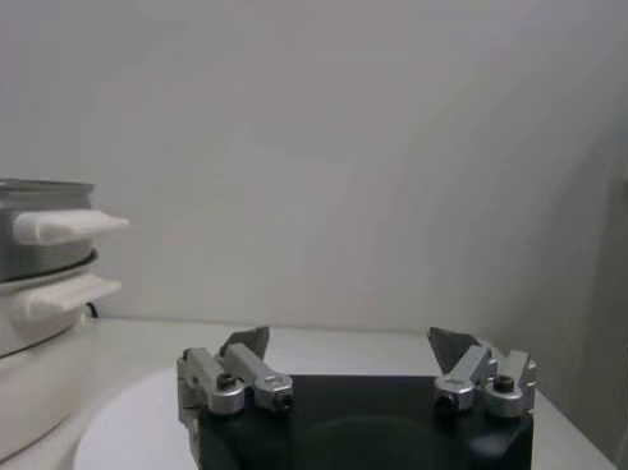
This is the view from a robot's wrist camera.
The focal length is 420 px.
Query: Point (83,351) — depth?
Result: 414 millimeters.
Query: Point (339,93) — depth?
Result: 636 millimeters.
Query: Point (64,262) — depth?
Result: 363 millimeters.
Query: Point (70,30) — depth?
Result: 641 millimeters.
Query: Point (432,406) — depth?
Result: 143 millimeters.
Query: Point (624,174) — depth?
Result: 637 millimeters.
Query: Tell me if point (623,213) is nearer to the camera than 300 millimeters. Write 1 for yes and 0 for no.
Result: 0
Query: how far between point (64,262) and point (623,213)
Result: 765 millimeters.
